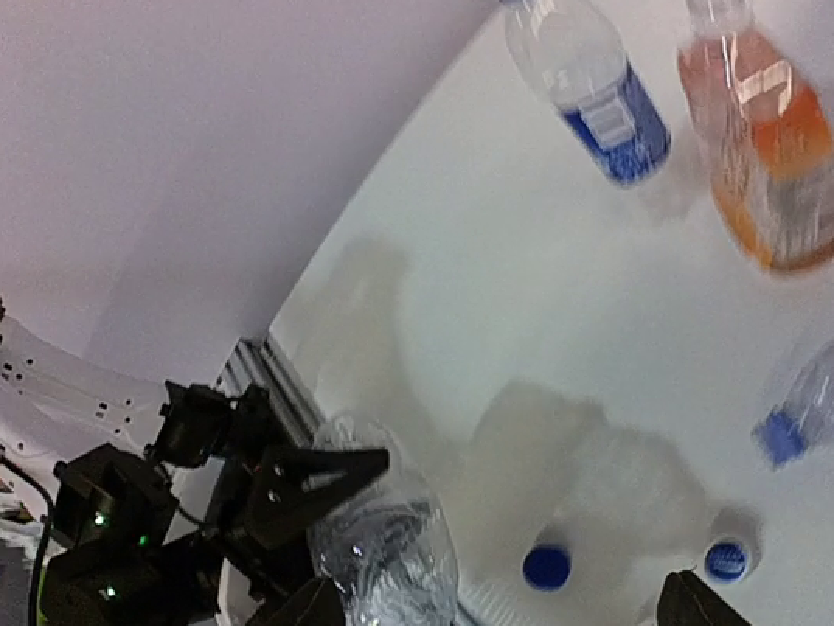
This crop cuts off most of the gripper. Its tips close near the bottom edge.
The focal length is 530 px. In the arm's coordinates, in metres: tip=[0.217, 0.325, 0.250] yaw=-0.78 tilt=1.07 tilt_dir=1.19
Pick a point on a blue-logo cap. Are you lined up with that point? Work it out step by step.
Blue-logo cap: pixel (729, 559)
Where the gripper would land, going straight down: (739, 585)
Gap right in the image: about -0.001 m
Gap up in the image: about 0.016 m
Image right, in the arm's axes = (cos(yaw), sin(yaw)) = (cos(-0.78), sin(-0.78)) = (0.711, -0.703)
Image up, in the arm's axes = (-sin(yaw), cos(yaw)) = (0.703, 0.711)
Move = gap right * image right + gap up * image up = -0.001 * (0.711, -0.703) + 0.016 * (0.703, 0.711) = (0.011, 0.012) m
New position = tip + move = (0.217, 0.325) + (0.011, 0.012) = (0.228, 0.337) m
Length of the move = sqrt(0.011^2 + 0.012^2) = 0.016 m
Lined up (within 0.02 m)? 0.016 < 0.02, so yes
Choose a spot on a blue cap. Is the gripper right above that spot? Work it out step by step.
Blue cap: pixel (549, 561)
Where the gripper would land, going straight down: (739, 585)
Gap right in the image: about -0.123 m
Gap up in the image: about 0.030 m
Image right, in the arm's axes = (cos(yaw), sin(yaw)) = (cos(-0.78), sin(-0.78)) = (0.711, -0.703)
Image up, in the arm's axes = (-sin(yaw), cos(yaw)) = (0.703, 0.711)
Move = gap right * image right + gap up * image up = -0.123 * (0.711, -0.703) + 0.030 * (0.703, 0.711) = (-0.066, 0.108) m
New position = tip + move = (0.217, 0.325) + (-0.066, 0.108) = (0.151, 0.433) m
Length of the move = sqrt((-0.066)^2 + 0.108^2) = 0.127 m
Lined up (within 0.02 m)? 0.127 >= 0.02, so no
